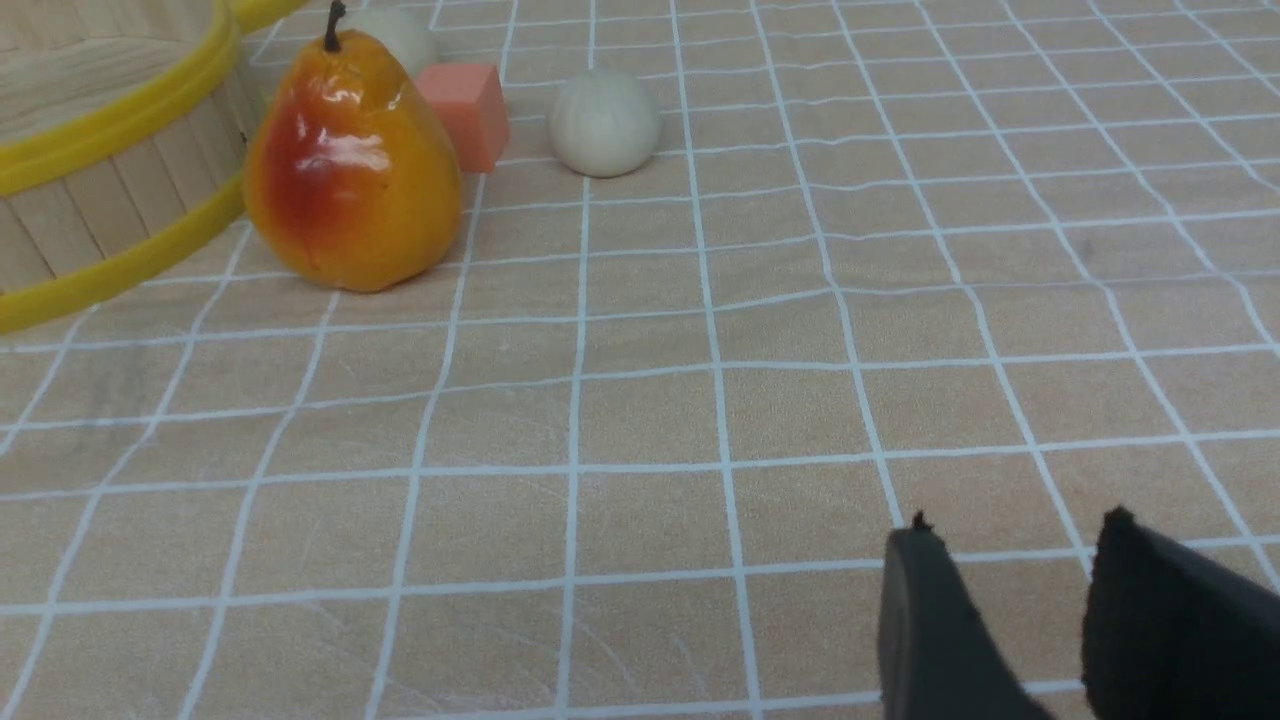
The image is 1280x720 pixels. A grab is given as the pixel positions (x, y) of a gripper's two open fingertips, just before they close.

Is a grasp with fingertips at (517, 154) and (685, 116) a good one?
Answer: Yes

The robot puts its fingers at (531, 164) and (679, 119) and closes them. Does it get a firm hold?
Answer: Yes

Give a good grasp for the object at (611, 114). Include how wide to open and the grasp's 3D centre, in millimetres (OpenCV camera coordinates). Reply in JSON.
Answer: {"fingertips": [[526, 149], [684, 135]], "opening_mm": 74, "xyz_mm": [-25, -109, 422]}

